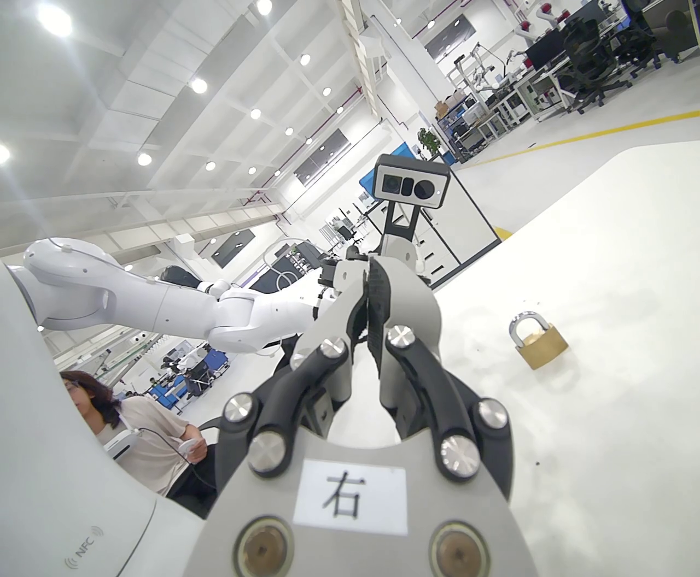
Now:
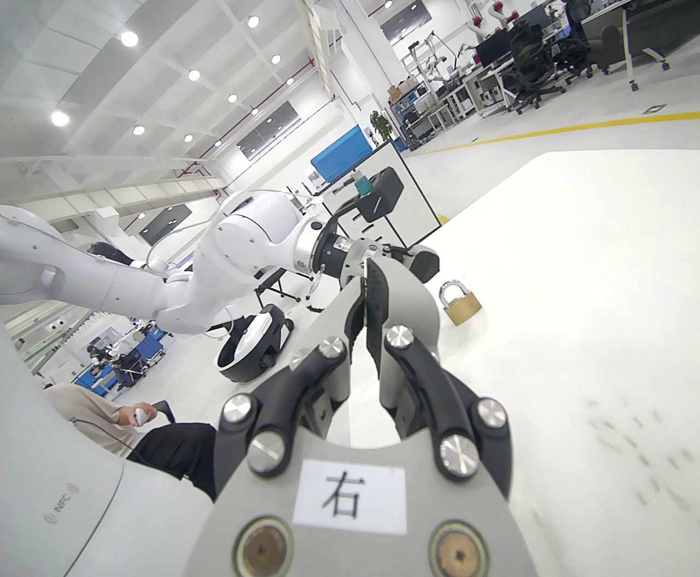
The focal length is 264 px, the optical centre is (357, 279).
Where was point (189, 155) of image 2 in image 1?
[253, 186]
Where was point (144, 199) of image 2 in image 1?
[215, 226]
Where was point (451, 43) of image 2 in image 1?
[499, 51]
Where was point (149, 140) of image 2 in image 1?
[219, 174]
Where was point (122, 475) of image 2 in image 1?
[152, 513]
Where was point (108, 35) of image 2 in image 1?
[181, 84]
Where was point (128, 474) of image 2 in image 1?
[159, 513]
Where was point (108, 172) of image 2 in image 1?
[183, 206]
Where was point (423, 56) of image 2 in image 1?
[469, 68]
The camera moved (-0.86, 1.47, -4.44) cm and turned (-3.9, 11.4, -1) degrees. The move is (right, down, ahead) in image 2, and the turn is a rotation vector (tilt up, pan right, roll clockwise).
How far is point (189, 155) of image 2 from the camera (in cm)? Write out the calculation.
Match in image 1: (253, 186)
Lens distortion: too large to triangulate
Depth by eye: about 580.1 cm
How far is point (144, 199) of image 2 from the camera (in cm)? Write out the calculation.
Match in image 1: (215, 226)
Lens distortion: too large to triangulate
Depth by eye: about 509.7 cm
